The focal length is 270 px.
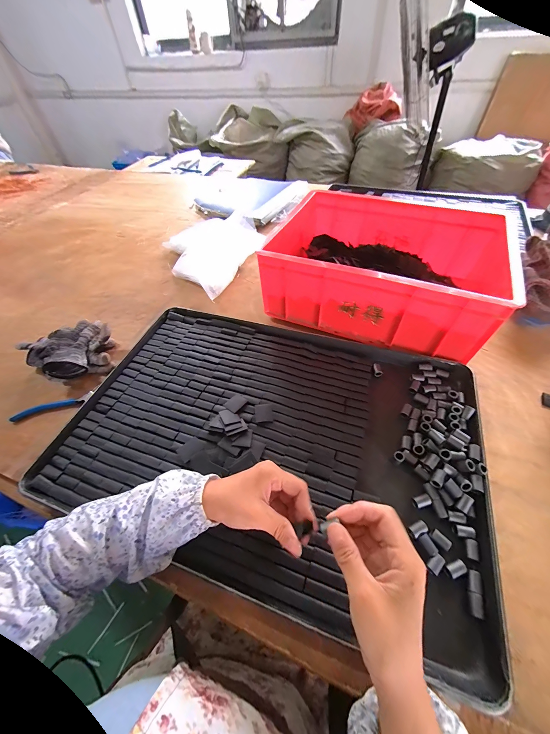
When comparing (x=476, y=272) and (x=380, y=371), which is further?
(x=476, y=272)

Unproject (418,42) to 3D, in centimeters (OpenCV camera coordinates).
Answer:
(67.3, -152.1, 125.6)

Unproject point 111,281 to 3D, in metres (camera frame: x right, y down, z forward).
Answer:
(-0.433, -0.226, 0.710)

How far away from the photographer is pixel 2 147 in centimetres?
165.7

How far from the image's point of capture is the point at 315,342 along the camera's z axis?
1.691 feet

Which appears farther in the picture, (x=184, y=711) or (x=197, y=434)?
(x=197, y=434)

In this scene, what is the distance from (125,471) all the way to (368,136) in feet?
8.10

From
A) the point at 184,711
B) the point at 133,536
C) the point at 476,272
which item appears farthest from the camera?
the point at 476,272

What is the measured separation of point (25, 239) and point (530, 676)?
1395 mm

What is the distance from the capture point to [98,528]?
10.99 inches

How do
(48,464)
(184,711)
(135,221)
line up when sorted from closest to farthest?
(184,711), (48,464), (135,221)

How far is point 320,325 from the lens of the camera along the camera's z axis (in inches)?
20.81

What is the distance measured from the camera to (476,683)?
24.3 centimetres

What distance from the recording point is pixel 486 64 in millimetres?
1641

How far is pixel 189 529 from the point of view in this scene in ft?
0.93

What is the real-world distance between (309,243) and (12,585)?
73.0 cm

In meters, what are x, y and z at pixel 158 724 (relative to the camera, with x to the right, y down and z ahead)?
(-0.083, 0.254, 0.190)

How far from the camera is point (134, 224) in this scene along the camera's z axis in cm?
92.7

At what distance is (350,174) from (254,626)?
2587 mm

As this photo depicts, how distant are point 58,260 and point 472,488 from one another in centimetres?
107.2

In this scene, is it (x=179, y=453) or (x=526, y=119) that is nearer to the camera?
(x=179, y=453)

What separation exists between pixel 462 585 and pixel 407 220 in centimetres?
62.9

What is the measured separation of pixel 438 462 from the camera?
352 mm
